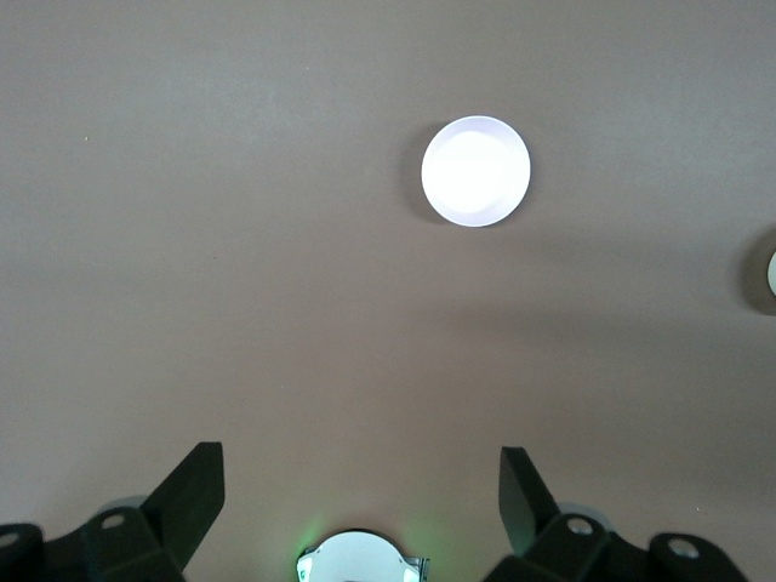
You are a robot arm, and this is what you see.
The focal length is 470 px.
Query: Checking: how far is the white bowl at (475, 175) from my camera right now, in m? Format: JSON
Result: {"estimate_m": 0.560}
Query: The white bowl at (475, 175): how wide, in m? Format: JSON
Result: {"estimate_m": 0.123}
